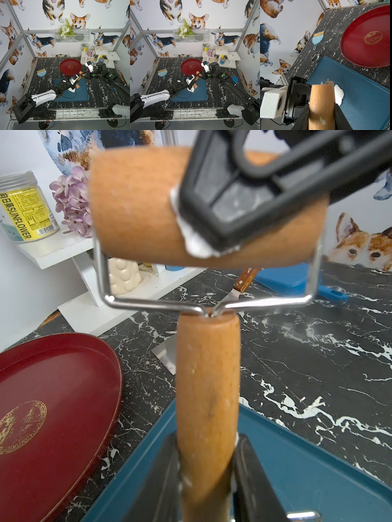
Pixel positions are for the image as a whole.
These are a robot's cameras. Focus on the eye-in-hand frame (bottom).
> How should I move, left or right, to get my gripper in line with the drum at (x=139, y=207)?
left
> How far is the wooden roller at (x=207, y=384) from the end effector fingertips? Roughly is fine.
4cm
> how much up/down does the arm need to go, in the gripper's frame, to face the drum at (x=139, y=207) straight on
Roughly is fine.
9cm up
